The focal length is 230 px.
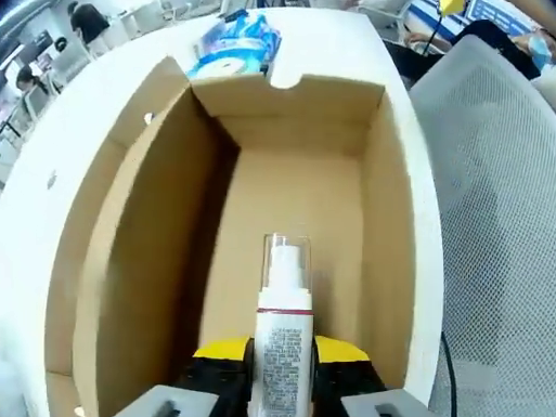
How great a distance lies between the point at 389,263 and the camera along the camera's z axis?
0.388 ft

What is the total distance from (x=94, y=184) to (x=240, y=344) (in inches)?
9.81

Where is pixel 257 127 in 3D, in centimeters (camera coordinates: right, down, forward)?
(-1.9, -7.5, 20.0)

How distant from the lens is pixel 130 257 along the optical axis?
11.4 centimetres

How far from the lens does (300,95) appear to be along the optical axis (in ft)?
0.534

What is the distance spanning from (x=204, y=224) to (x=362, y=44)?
0.452 m

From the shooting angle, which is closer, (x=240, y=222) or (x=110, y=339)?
(x=110, y=339)

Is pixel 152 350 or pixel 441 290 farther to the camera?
pixel 441 290

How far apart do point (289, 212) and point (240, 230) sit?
0.148 feet

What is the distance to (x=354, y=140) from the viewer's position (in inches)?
7.67

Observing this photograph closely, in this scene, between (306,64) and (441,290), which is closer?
(441,290)

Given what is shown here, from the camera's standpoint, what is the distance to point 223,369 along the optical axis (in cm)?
6.7

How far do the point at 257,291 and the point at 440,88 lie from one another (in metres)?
0.348

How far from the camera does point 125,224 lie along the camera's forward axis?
0.111m

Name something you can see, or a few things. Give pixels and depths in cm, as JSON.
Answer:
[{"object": "spray bottle", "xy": [284, 362], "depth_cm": 8.4}, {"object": "open shoe box", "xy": [143, 275], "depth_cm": 12.4}]

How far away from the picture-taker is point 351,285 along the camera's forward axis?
165 millimetres

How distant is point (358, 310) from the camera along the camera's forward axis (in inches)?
6.10

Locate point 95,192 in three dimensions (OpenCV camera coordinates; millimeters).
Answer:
(-214, -26, 206)
